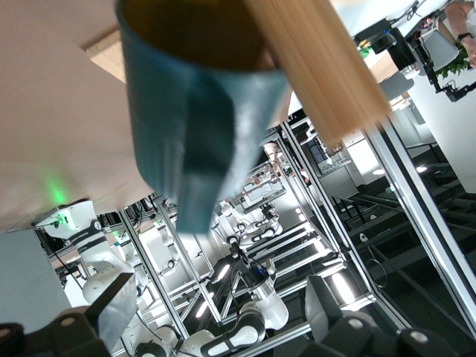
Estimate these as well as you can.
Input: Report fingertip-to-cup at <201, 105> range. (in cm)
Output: 11 cm
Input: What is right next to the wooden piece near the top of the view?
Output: A teal mug
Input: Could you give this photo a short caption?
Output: A teal mug looms close to the camera in a robotics lab.
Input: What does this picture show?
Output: A blurry teal mug and a piece of light wood are close to the camera, with white robot arms and metal frames in the lab behind them.
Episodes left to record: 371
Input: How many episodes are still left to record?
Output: 371 episodes
